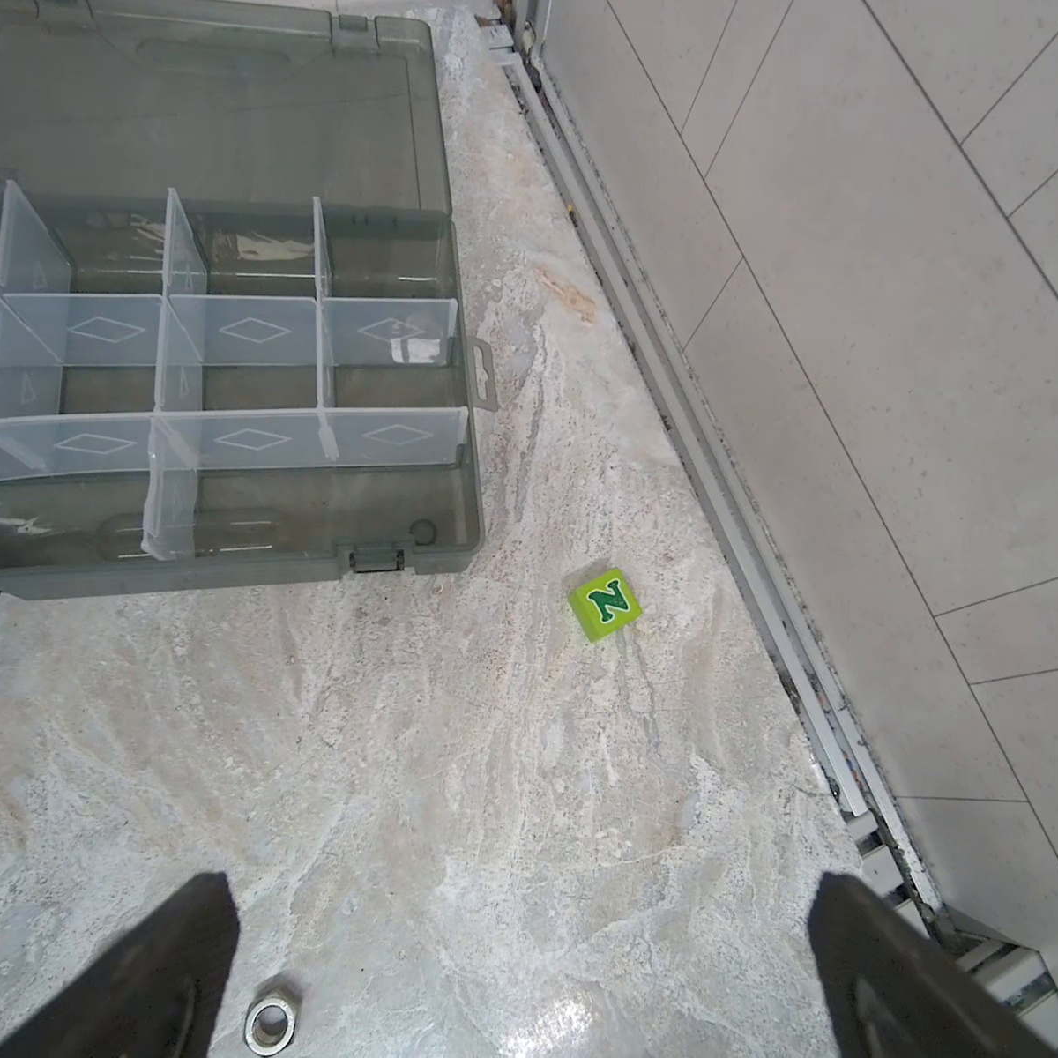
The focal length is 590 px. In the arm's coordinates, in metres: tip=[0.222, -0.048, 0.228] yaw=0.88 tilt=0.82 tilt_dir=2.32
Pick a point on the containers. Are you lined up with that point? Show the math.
Containers: at (241, 376)
Where the gripper would land, going straight down: (454, 833)
Gap right in the picture ≈ -0.134 m
Gap up in the picture ≈ 0.238 m
Picture right, in the arm's axes = (cos(yaw), sin(yaw)) = (cos(0.88), sin(0.88)) = (0.637, 0.771)
Picture up, in the arm's axes = (-sin(yaw), cos(yaw)) = (-0.771, 0.637)
Move = gap right × picture right + gap up × picture up = -0.134 × (0.637, 0.771) + 0.238 × (-0.771, 0.637) = (-0.269, 0.048) m
Target = tip + move = (0.222, -0.048) + (-0.269, 0.048) = (-0.047, 0.000) m
Distance to move = √((-0.269)² + 0.048²) = 0.273 m
Lined up (within 0.02 m)? 0.273 ≥ 0.02, so no
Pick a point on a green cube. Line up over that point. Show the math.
Green cube: at (605, 604)
Where the gripper would land, going straight down: (454, 833)
Gap right in the picture ≈ 0.080 m
Gap up in the picture ≈ 0.109 m
Picture right, in the arm's axes = (cos(yaw), sin(yaw)) = (cos(0.88), sin(0.88)) = (0.637, 0.771)
Picture up, in the arm's axes = (-sin(yaw), cos(yaw)) = (-0.771, 0.637)
Move = gap right × picture right + gap up × picture up = 0.080 × (0.637, 0.771) + 0.109 × (-0.771, 0.637) = (-0.033, 0.131) m
Target = tip + move = (0.222, -0.048) + (-0.033, 0.131) = (0.189, 0.083) m
Distance to move = √((-0.033)² + 0.131²) = 0.135 m
Lined up before moving (within 0.02 m)? 0.135 ≥ 0.02, so no
